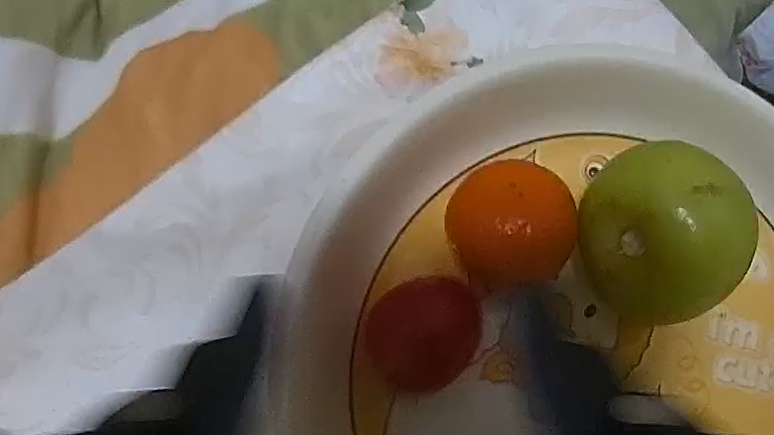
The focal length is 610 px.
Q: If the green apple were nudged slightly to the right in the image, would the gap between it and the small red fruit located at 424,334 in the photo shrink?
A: No
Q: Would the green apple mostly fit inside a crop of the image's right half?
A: Yes
